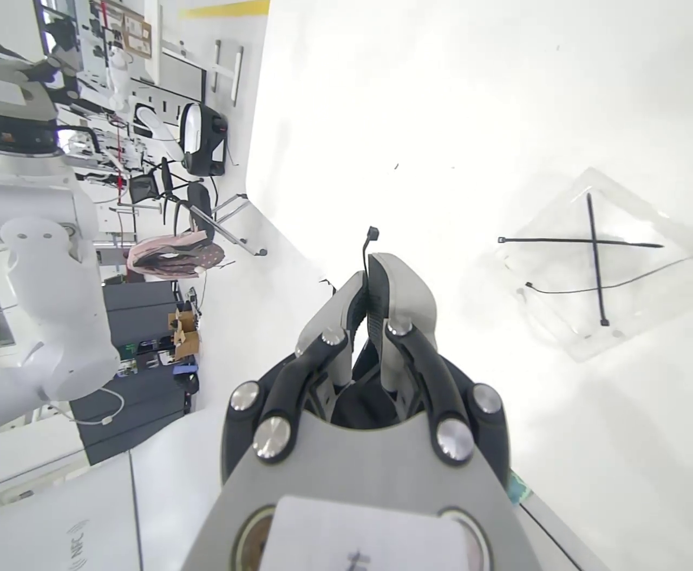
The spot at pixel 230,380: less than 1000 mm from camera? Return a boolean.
False

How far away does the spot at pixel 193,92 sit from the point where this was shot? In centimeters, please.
About 253.2 cm.

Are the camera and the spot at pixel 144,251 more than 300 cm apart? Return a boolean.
False

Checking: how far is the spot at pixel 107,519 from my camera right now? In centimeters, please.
About 24.5 cm.

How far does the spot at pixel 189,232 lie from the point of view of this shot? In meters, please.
About 1.746 m.

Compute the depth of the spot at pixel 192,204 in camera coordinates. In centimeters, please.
About 178.8 cm.

